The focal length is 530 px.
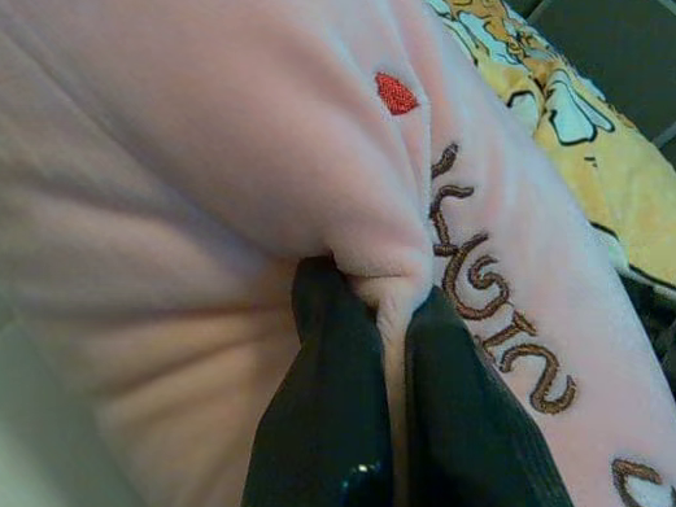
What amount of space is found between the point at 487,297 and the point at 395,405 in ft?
0.186

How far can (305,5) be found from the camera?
96mm

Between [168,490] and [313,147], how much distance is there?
0.075 m

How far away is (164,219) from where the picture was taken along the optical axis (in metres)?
0.097

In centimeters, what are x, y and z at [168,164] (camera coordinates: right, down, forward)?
(-3.0, -1.6, 9.1)

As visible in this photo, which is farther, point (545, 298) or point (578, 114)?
point (578, 114)

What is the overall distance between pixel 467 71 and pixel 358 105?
0.245 feet

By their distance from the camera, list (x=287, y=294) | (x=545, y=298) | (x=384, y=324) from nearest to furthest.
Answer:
1. (x=384, y=324)
2. (x=287, y=294)
3. (x=545, y=298)

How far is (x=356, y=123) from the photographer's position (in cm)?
8.9

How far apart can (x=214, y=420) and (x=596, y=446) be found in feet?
0.252

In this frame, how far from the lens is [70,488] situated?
7.30 inches

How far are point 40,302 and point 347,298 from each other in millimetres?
72

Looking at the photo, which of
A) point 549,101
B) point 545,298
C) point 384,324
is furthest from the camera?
point 549,101

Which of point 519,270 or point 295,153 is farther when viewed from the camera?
point 519,270

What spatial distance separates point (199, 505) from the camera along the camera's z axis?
101 mm

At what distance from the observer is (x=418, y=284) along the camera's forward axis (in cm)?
8.4

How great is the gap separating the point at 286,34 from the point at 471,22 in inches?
34.65

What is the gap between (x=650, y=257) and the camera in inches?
23.00

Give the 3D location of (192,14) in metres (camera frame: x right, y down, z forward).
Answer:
(-0.025, -0.040, 0.087)

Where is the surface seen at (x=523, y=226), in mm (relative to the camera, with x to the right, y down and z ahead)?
(47, -7, 134)

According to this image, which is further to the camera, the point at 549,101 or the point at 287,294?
the point at 549,101

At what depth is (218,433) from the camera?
103 millimetres

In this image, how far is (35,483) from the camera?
18.0cm
